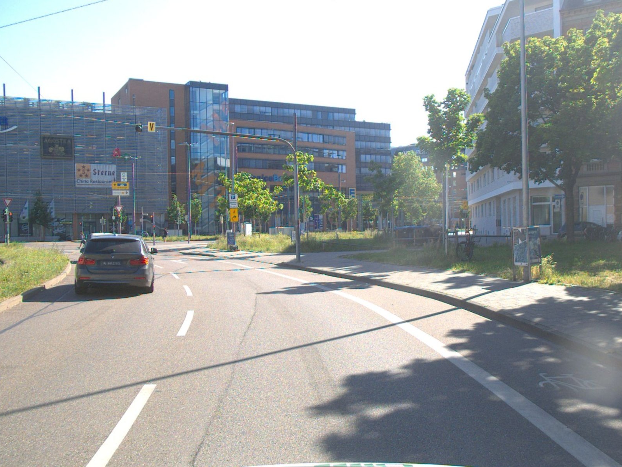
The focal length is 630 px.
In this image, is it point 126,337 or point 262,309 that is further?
point 262,309

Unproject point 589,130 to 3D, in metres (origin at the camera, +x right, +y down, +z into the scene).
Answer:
(10.68, -3.75, 23.69)

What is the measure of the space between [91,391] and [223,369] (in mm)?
1444

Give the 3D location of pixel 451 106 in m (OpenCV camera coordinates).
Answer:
(5.19, -4.48, 23.08)

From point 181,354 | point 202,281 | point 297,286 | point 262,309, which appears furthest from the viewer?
point 202,281

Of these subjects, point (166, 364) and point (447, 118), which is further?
point (447, 118)

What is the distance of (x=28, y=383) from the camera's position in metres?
6.44

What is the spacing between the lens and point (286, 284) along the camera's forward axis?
58.8 ft

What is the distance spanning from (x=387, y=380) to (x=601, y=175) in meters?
43.7

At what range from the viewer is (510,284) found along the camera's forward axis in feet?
46.4

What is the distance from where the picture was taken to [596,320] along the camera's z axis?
908cm

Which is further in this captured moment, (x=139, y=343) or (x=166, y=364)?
(x=139, y=343)

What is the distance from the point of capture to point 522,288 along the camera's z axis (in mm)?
13113

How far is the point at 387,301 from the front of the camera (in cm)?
1313

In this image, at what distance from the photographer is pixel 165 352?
7.95 m

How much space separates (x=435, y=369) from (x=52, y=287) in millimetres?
13201

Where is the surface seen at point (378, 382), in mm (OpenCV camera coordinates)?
(685, 1452, 6401)

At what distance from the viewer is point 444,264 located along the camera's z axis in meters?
20.8

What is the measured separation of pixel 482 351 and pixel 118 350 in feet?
15.1

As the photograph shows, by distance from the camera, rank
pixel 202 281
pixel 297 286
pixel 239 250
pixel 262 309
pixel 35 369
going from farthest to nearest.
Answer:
1. pixel 239 250
2. pixel 202 281
3. pixel 297 286
4. pixel 262 309
5. pixel 35 369

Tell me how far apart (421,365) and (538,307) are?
174 inches

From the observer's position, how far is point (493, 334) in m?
9.00

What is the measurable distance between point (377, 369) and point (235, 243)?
38.2 m
